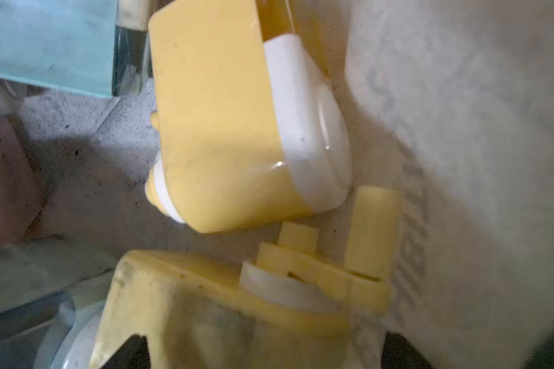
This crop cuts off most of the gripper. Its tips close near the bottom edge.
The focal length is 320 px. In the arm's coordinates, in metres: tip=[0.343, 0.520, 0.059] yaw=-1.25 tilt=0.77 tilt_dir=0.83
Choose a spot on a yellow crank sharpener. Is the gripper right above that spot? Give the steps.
Yellow crank sharpener: at (254, 158)
Going straight down, the gripper lands at: (268, 351)
Error right in the image: about -0.003 m
Error up in the image: about 0.054 m
Image right, in the arm's axes = (cos(yaw), sin(yaw)) = (cos(-1.25), sin(-1.25)) = (0.315, -0.949)
Image up, in the arm's axes = (-sin(yaw), cos(yaw)) = (0.949, 0.315)
Move = error right * image right + error up * image up = -0.003 * (0.315, -0.949) + 0.054 * (0.949, 0.315) = (0.050, 0.020) m
Target = tip + move = (0.343, 0.520) + (0.050, 0.020) = (0.393, 0.540) m
Length of the move = sqrt(0.050^2 + 0.020^2) = 0.054 m
Lined up (within 0.02 m)? 0.054 >= 0.02, so no
